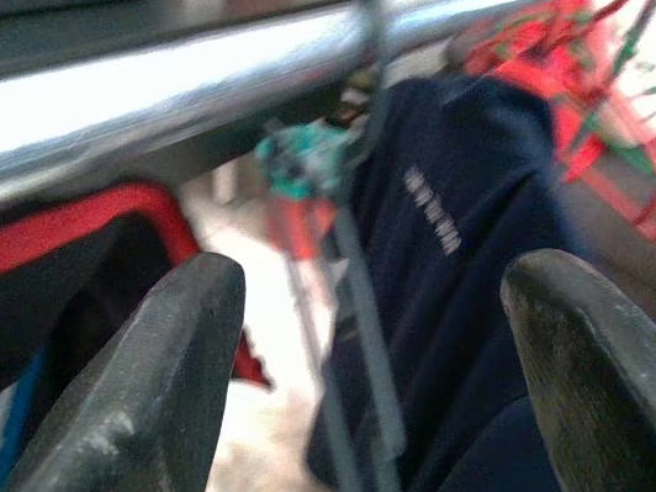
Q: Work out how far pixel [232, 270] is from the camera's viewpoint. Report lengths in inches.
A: 3.6 in
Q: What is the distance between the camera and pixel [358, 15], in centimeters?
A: 16.6 cm
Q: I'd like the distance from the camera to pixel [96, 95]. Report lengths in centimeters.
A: 11.2 cm
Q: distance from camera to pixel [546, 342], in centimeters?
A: 8.0 cm
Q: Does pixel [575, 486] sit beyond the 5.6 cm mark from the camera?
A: Yes
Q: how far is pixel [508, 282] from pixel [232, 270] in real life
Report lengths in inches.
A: 2.0 in
